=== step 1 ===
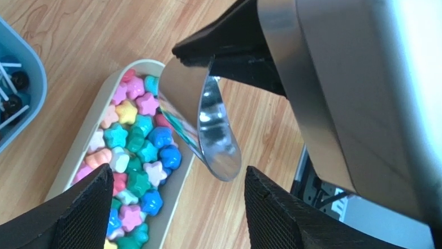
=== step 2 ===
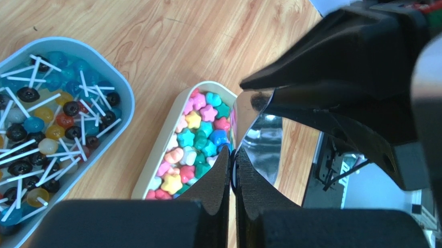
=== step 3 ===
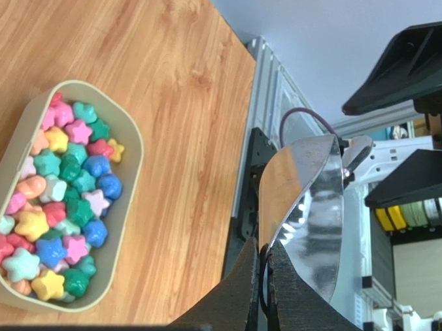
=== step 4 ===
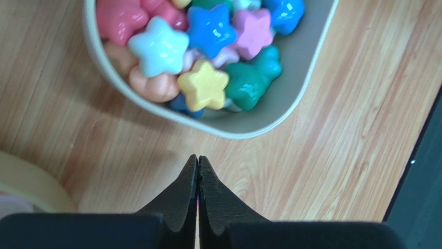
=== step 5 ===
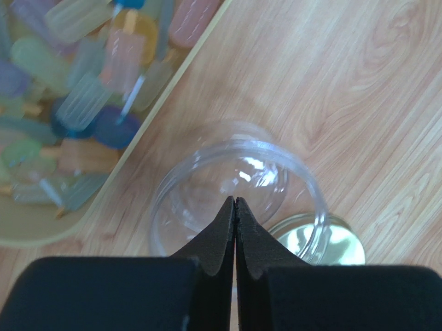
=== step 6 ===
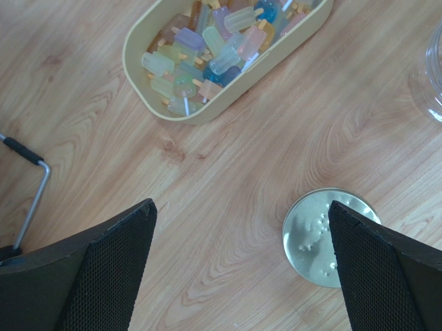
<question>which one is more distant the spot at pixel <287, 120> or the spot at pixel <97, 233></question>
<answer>spot at pixel <287, 120></answer>
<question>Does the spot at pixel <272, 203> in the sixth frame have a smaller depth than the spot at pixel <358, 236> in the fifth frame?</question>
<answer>No.</answer>
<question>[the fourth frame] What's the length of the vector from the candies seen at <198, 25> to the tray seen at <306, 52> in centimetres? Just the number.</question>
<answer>5.6</answer>
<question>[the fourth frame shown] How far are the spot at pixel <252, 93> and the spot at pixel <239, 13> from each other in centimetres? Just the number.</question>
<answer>3.8</answer>
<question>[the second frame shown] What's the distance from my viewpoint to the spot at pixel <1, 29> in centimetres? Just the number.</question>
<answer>24.2</answer>
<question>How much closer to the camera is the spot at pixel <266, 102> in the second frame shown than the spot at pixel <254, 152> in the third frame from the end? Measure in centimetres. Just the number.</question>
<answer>2.8</answer>
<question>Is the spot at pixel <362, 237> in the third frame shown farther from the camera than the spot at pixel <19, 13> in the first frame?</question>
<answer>Yes.</answer>
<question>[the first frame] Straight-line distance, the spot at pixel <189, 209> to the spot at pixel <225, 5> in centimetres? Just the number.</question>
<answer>25.5</answer>
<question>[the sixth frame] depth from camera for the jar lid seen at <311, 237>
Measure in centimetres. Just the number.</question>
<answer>24.9</answer>
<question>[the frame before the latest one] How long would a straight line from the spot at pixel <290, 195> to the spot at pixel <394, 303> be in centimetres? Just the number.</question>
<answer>17.1</answer>
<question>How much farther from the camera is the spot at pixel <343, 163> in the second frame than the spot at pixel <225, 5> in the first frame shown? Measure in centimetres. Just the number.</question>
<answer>8.1</answer>
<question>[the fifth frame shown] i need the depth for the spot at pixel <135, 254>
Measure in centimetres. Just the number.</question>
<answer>20.3</answer>
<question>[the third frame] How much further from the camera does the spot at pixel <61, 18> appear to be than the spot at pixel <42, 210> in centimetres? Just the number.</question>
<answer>8.8</answer>
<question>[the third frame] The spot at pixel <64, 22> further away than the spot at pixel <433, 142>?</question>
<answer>Yes.</answer>
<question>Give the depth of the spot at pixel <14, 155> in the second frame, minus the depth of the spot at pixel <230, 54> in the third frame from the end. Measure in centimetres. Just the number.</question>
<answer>8.4</answer>
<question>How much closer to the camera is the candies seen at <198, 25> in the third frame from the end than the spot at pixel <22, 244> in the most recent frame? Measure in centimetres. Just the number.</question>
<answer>24.2</answer>
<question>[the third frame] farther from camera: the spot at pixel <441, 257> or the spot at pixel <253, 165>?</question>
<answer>spot at pixel <441, 257></answer>
